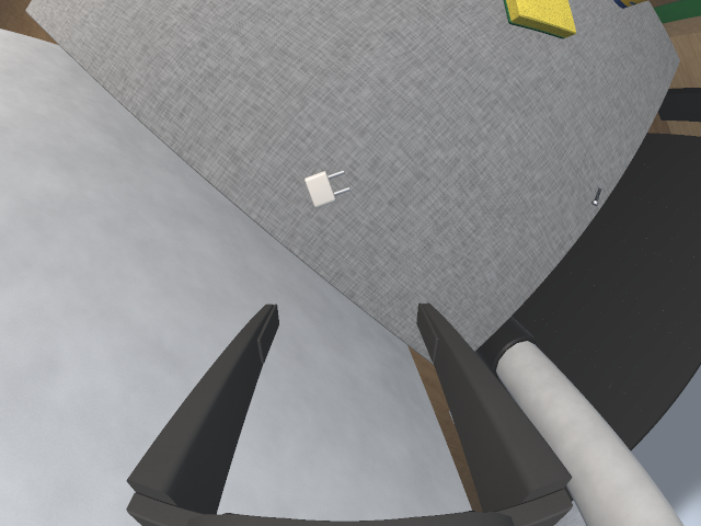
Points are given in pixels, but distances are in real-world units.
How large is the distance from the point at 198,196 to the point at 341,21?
11.50 inches

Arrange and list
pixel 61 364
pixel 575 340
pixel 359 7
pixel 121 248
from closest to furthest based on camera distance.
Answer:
1. pixel 61 364
2. pixel 121 248
3. pixel 359 7
4. pixel 575 340

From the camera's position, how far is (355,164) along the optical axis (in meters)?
0.31

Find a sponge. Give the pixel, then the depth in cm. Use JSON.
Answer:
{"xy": [541, 16], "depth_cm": 22.5}

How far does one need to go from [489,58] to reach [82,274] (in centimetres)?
44.5

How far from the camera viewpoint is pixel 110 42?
22.4 centimetres

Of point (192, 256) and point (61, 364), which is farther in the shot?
point (192, 256)

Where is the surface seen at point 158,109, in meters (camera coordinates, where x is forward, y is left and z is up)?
(0.268, 0.226, 0.181)

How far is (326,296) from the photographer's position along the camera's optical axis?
1.501 ft

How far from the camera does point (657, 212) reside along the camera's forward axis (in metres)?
0.41

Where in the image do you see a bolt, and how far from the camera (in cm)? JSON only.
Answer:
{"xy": [596, 198], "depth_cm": 33.0}

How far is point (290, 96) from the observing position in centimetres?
28.0

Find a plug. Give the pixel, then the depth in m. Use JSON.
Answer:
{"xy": [323, 189], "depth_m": 0.302}

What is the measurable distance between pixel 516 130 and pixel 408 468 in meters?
0.40

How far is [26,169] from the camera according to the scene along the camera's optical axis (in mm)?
131

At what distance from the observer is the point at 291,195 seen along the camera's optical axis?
31.5cm

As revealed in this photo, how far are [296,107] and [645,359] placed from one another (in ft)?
2.10

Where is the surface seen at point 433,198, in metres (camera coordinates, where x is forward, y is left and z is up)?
(0.326, -0.094, 0.073)

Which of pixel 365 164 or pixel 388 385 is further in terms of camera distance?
pixel 388 385

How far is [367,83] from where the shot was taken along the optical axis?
0.28 meters
